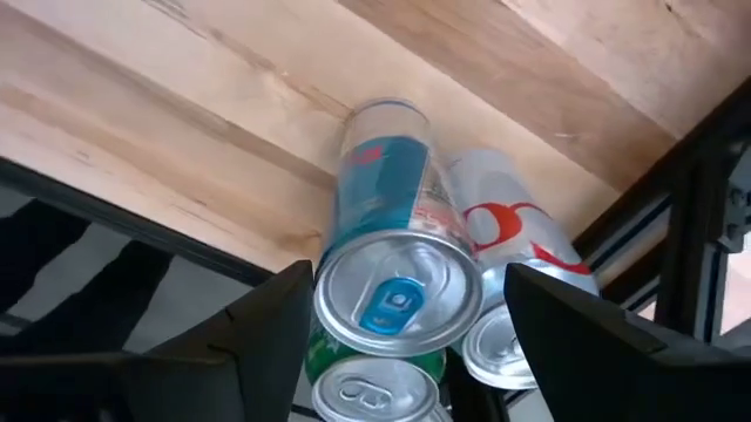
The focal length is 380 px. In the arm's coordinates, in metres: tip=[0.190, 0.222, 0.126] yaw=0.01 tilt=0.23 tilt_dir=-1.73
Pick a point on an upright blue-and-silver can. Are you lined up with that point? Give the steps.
Upright blue-and-silver can: at (393, 298)
Going straight down, the gripper lands at: (418, 251)
Error right in the picture ≈ -0.008 m
Error up in the picture ≈ -0.017 m
Picture right, in the arm's axes = (cos(yaw), sin(yaw)) = (cos(0.01), sin(0.01)) = (1.000, 0.010)
Picture up, in the arm's axes = (-sin(yaw), cos(yaw)) = (-0.010, 1.000)
Move = error right * picture right + error up * picture up = -0.008 * (1.000, 0.010) + (-0.017) * (-0.010, 1.000) = (-0.008, -0.017) m
New position = tip + move = (0.190, 0.222) + (-0.008, -0.017) = (0.182, 0.205) m
Length of the move = sqrt((-0.008)^2 + (-0.017)^2) = 0.019 m
Lined up (within 0.02 m)? 0.019 < 0.02, so yes
